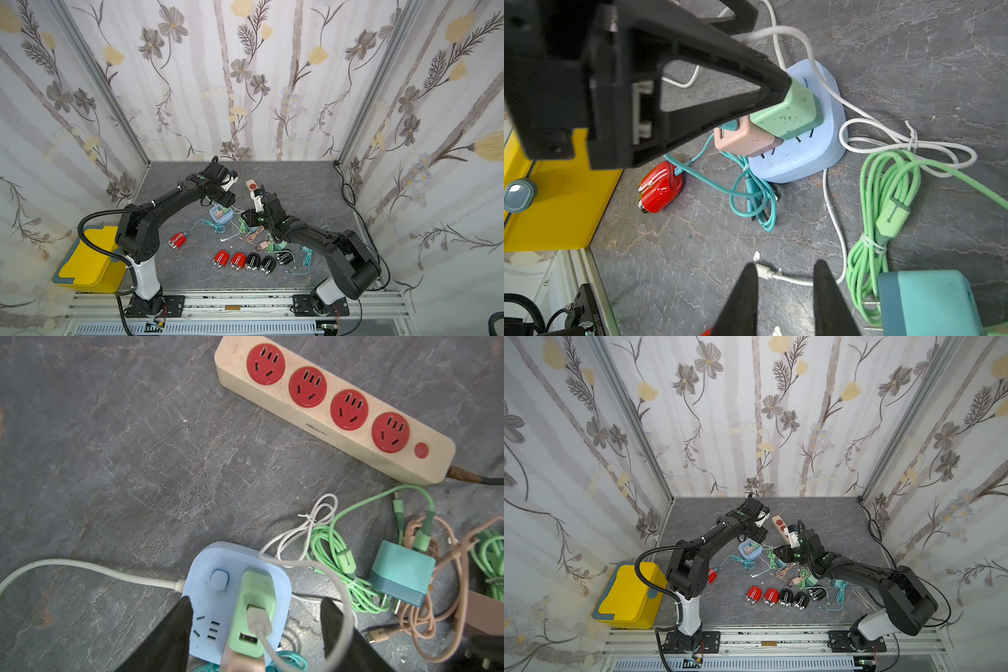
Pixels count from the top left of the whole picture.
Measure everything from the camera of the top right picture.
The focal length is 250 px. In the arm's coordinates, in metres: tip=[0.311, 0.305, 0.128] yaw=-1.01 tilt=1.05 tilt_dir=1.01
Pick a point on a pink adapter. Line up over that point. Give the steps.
Pink adapter: pixel (746, 139)
Spot straight below the gripper: (871, 270)
Gap right in the image ≈ -0.067 m
Gap up in the image ≈ 0.086 m
Image right, in the arm's axes = (cos(yaw), sin(yaw)) = (cos(-1.01), sin(-1.01)) = (0.532, -0.847)
Image up, in the arm's axes = (-sin(yaw), cos(yaw)) = (0.847, 0.532)
Move = gap right × image right + gap up × image up = -0.067 × (0.532, -0.847) + 0.086 × (0.847, 0.532) = (0.037, 0.103) m
Goal = tip + move = (0.311, 0.305) + (0.037, 0.103) = (0.348, 0.408) m
Distance to move = √(0.037² + 0.103²) = 0.109 m
Already lined up (within 0.02 m)? 0.109 ≥ 0.02, so no
